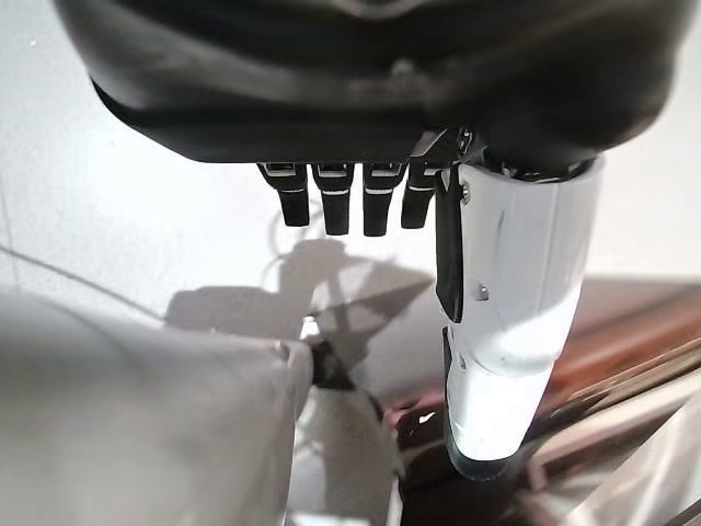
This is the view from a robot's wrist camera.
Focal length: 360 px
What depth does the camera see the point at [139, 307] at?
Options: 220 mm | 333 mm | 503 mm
503 mm
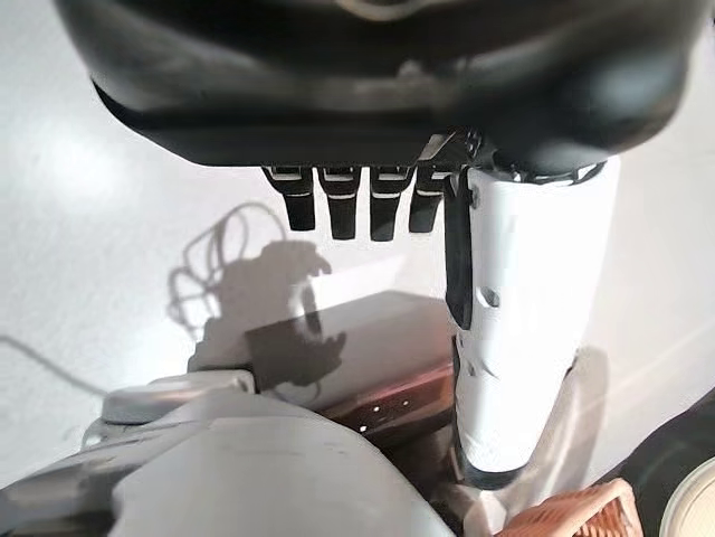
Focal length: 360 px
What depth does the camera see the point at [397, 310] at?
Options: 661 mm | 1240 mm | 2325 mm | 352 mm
661 mm
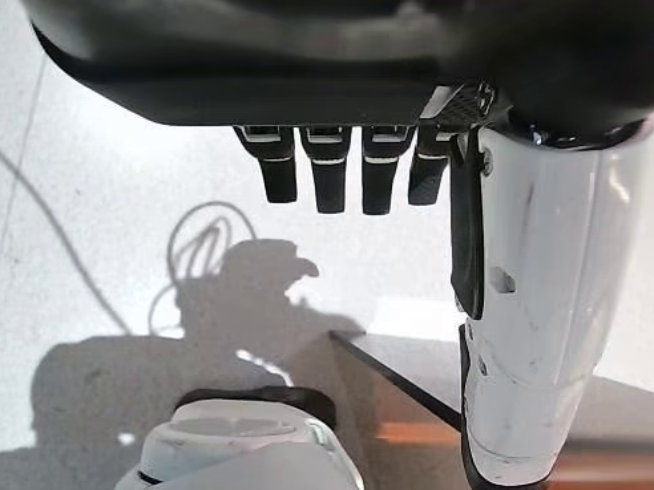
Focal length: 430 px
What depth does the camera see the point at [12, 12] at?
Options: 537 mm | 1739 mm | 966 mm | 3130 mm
537 mm
